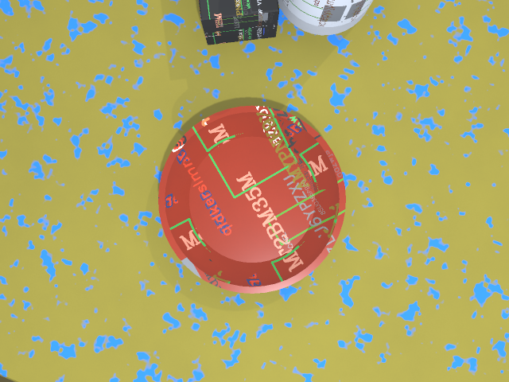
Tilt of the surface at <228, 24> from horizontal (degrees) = 90
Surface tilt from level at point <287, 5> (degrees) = 90
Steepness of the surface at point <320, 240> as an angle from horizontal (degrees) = 51
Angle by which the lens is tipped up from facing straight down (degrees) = 2
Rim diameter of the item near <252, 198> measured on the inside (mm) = 113
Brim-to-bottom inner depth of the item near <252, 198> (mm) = 16
